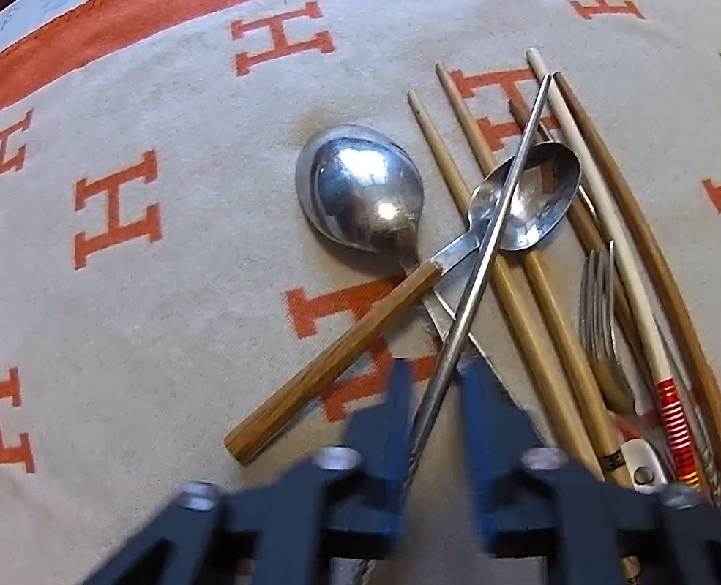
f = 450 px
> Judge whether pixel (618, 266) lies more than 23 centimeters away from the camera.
No
